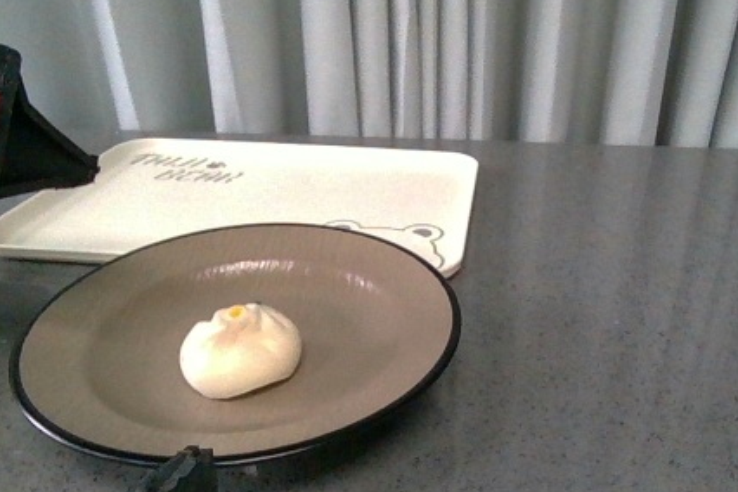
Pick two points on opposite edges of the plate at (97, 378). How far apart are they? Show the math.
Physical size ≈ 21.4 cm
Edges: (13, 379), (458, 311)
Apparent size = √((458 − 13)² + (379 − 311)²) = 450 px
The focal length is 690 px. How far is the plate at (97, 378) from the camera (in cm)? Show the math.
Distance = focal length × physical size ÷ apparent size = 690 × 21.4 ÷ 450 = 32.8 cm
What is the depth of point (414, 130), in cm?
78.7
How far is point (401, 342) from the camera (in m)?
0.365
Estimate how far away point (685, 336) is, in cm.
43.3
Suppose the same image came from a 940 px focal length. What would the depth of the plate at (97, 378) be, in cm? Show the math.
Distance = focal length × physical size ÷ apparent size = 940 × 21.4 ÷ 450 = 44.7 cm
